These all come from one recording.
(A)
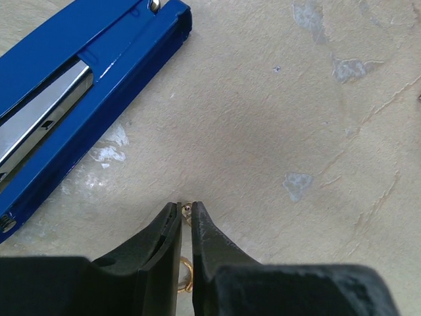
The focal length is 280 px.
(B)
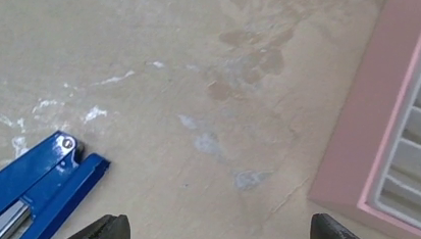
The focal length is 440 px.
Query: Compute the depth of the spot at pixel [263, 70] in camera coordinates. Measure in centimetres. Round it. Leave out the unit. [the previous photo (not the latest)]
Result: 15
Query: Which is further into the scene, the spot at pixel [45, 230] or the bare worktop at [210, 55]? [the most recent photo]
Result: bare worktop at [210, 55]
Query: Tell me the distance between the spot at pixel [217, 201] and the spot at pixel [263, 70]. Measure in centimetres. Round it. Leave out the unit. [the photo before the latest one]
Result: 8
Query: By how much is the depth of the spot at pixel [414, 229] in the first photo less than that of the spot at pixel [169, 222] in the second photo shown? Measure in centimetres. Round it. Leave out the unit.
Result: 11
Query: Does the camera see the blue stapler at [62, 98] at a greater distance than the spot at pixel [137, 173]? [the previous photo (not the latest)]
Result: No.
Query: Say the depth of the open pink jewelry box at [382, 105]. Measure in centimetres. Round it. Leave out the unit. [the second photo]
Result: 24
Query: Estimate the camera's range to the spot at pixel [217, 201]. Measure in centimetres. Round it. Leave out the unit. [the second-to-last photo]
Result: 16
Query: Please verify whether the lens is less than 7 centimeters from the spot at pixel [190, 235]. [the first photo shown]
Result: No.
